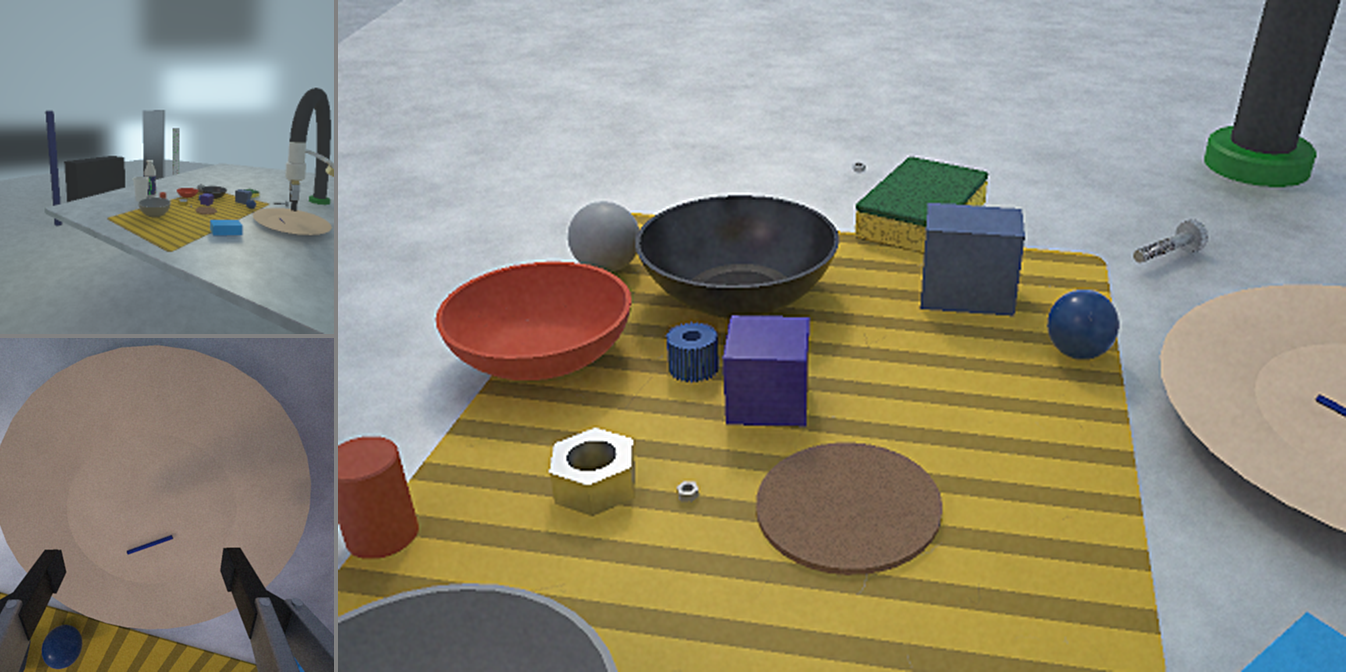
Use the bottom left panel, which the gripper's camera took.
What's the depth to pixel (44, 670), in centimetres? around 31.9 cm
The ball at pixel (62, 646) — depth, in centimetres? around 24.8 cm
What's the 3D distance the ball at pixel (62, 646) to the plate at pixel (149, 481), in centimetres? around 19.8 cm
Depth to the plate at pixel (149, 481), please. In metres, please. around 0.206 m
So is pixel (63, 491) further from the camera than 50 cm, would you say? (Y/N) N
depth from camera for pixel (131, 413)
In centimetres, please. around 17.7 cm
